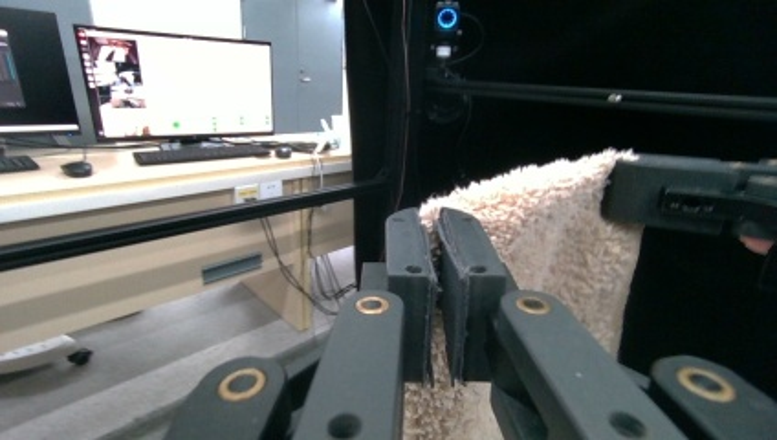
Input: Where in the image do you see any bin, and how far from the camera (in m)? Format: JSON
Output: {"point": null, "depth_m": null}
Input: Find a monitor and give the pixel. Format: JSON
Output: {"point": [175, 85]}
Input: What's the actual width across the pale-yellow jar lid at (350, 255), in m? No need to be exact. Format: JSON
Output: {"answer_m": null}
